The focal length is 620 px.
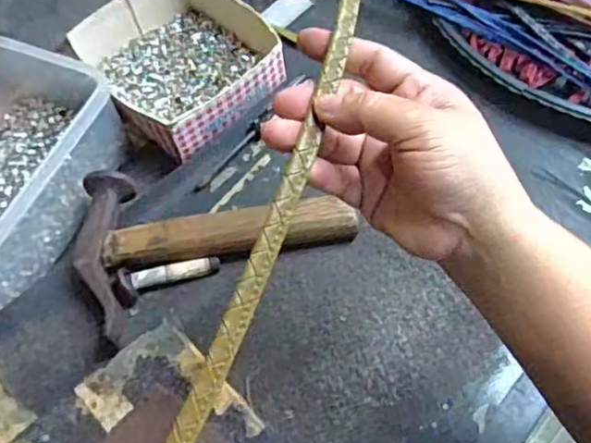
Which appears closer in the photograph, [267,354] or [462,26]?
[267,354]

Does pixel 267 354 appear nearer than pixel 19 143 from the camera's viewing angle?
Yes

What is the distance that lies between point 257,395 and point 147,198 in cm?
17.7

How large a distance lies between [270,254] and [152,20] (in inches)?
15.54

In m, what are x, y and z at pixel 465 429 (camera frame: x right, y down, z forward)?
(0.113, 0.136, 0.404)

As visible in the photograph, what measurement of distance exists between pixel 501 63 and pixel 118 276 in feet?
1.220

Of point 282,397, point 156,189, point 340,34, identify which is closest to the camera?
point 340,34

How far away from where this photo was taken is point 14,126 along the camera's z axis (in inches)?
22.04

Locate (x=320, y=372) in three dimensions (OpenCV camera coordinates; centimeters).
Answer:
(1.9, 10.2, 43.2)

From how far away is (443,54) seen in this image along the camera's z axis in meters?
0.584

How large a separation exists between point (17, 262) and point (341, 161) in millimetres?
308

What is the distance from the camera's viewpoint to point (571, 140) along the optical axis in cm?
51.5

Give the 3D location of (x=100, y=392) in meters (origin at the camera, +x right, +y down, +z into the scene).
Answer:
(-0.113, 0.101, 0.400)

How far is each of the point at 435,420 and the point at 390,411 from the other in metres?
0.030

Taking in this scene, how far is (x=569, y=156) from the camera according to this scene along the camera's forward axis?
1.687ft

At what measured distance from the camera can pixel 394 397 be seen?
0.418 metres

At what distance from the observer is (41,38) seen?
593 mm

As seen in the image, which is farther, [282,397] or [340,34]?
[282,397]

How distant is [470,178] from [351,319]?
0.216 m

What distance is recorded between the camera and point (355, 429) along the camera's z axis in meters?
0.412

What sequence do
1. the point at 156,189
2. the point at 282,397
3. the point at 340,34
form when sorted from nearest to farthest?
1. the point at 340,34
2. the point at 282,397
3. the point at 156,189

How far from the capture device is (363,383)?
426mm

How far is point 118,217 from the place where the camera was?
49.4 centimetres
